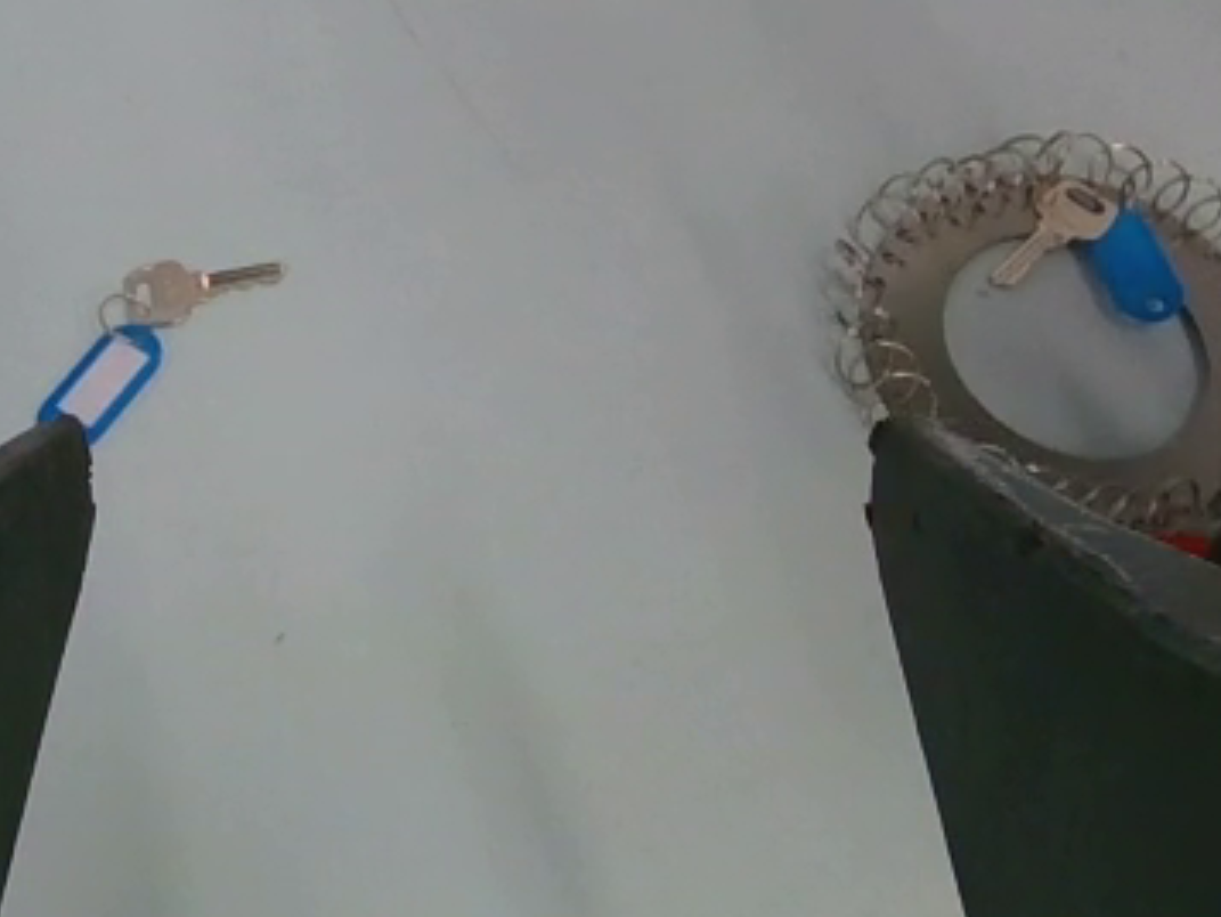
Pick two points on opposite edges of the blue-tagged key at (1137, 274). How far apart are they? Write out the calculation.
Real size ≈ 3.5 cm
Endpoints: (1108, 227), (1164, 317)
Size in pixels = √((1164 - 1108)² + (317 - 227)²) = 106 px
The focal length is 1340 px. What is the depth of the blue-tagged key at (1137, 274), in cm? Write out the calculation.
Distance from the camera = focal length × real size / size in pixels = 1340 × 3.5 / 106 = 44.2 cm
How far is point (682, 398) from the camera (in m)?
0.43
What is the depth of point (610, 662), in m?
0.38
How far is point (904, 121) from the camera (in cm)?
49.3
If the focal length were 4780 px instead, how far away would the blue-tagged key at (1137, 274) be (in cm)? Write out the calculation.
Distance from the camera = focal length × real size / size in pixels = 4780 × 3.5 / 106 = 157.8 cm
